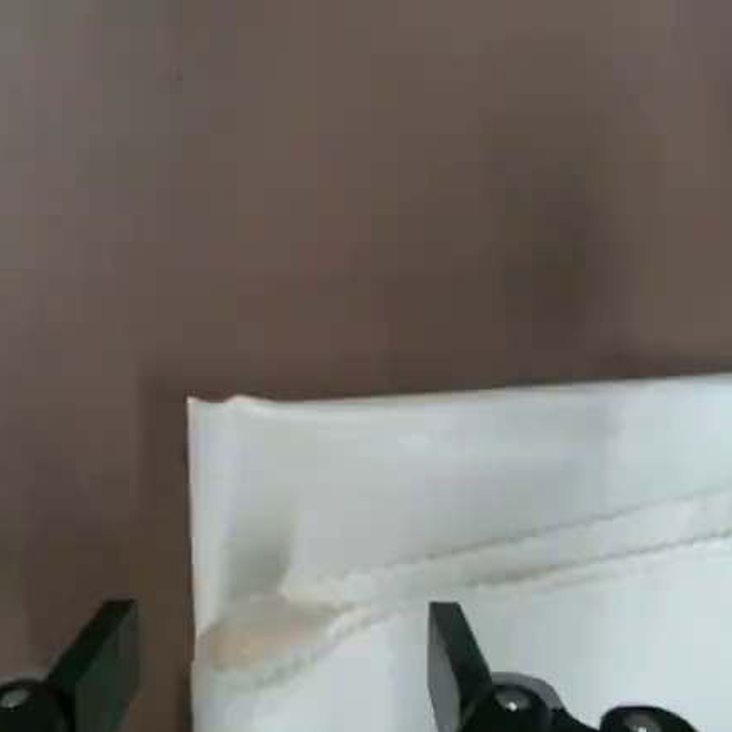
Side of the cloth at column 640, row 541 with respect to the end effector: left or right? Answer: That's right.
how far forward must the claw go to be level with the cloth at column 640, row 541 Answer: Around 6.2 cm to go.
